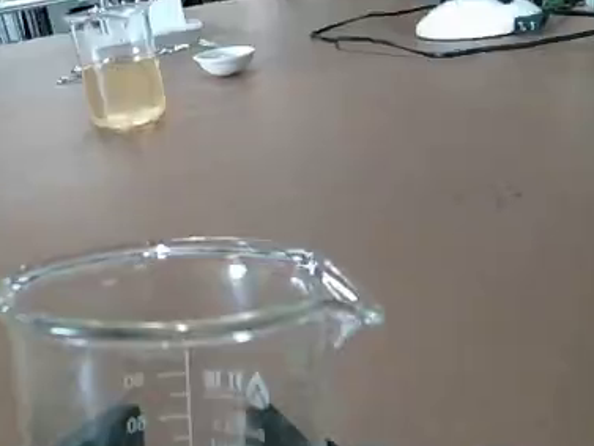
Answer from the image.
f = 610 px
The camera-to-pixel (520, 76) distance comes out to 51.0 cm.
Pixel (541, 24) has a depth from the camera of 66.3 cm.
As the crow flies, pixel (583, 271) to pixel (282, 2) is 123.8 cm.
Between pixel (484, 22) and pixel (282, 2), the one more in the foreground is pixel (484, 22).
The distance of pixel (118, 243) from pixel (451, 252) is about 16.4 cm.
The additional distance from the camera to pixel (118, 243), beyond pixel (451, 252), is 4.7 cm.
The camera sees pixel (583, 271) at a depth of 24.0 cm.
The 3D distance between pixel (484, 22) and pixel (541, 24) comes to 5.7 cm.
